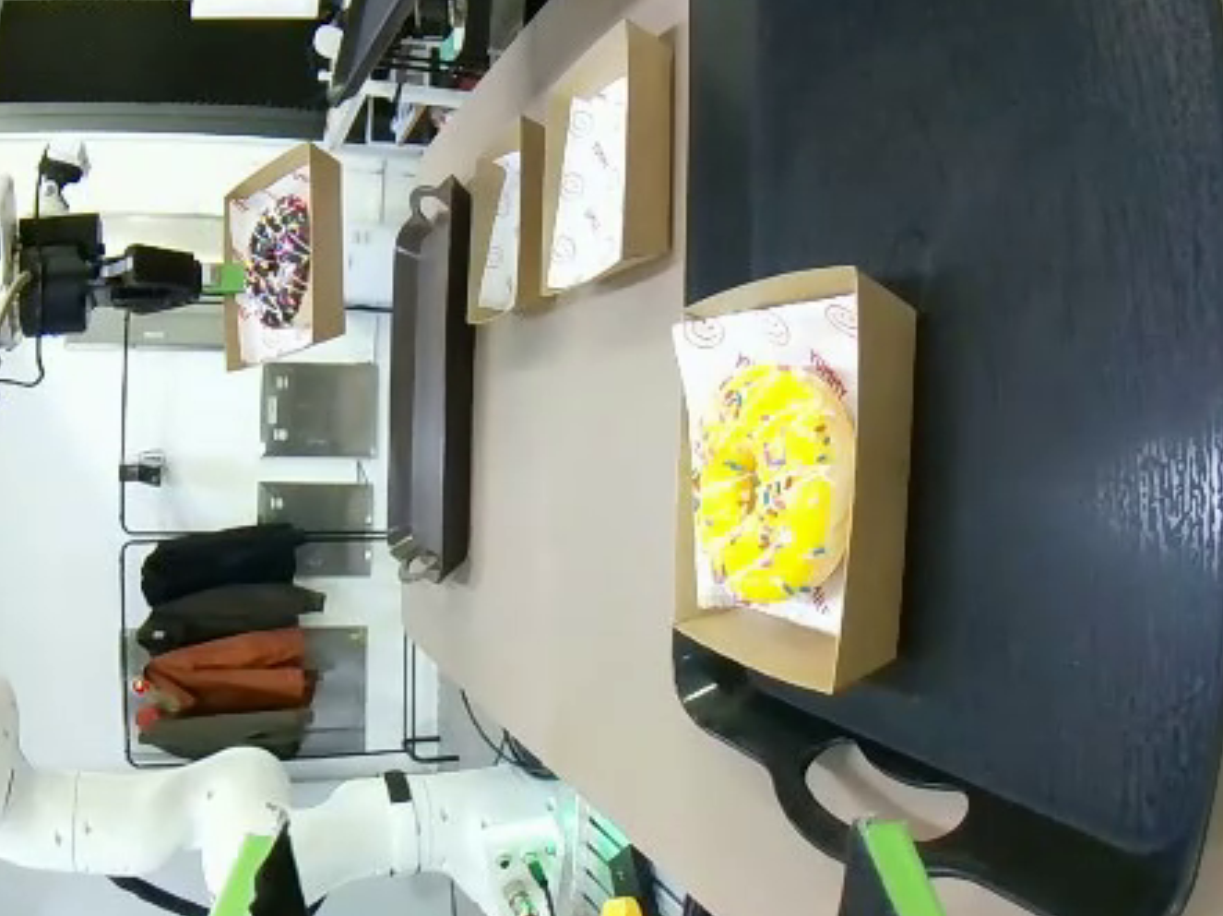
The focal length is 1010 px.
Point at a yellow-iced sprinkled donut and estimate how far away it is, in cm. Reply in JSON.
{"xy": [778, 435], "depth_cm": 36.2}
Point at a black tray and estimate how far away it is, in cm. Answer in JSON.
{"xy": [964, 92], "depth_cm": 29.9}
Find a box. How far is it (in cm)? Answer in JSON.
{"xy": [814, 660], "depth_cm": 35.3}
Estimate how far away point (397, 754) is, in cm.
447.8
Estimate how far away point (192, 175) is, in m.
3.923
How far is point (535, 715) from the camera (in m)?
0.751
